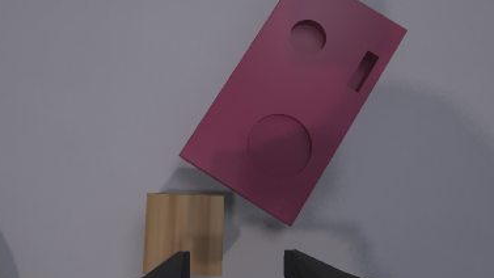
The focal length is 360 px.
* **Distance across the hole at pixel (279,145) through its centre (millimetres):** 35
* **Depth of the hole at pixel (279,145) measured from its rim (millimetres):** 4
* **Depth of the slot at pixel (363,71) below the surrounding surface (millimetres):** 11
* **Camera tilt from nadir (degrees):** 10
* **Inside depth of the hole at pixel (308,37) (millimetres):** 6
